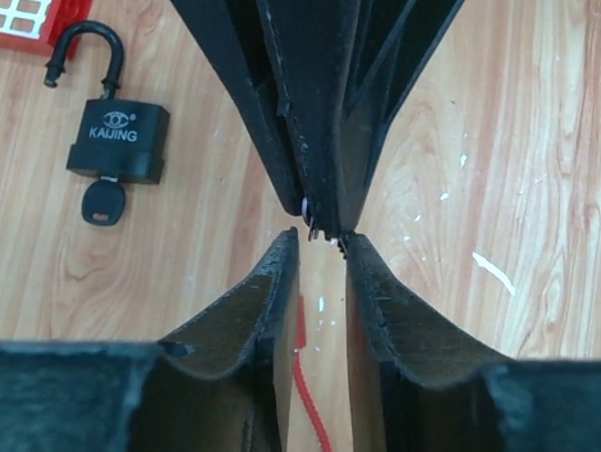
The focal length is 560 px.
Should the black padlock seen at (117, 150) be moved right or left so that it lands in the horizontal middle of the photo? right
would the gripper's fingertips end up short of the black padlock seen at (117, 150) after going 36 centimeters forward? no
